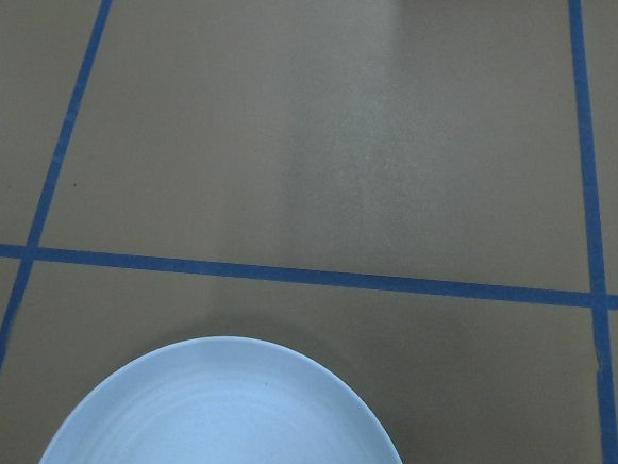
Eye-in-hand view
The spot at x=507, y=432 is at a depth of 30.4 cm.
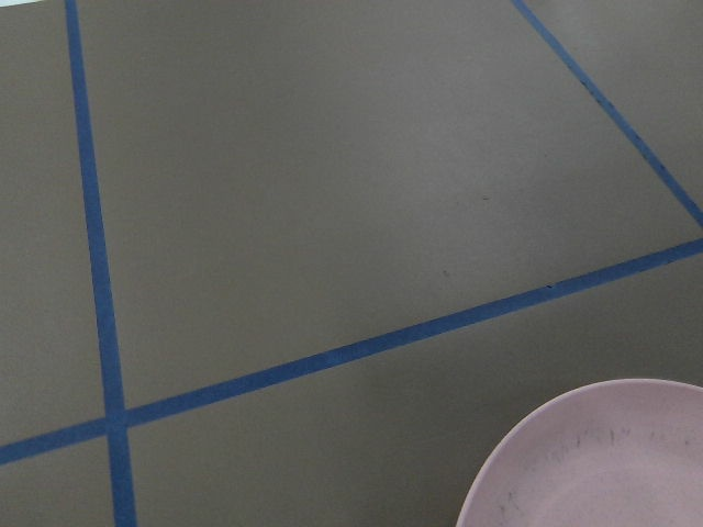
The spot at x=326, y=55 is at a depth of 42.0 cm.
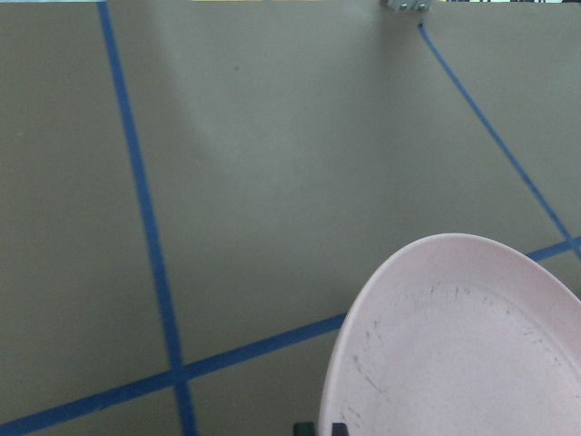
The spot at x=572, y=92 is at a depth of 57.6 cm.
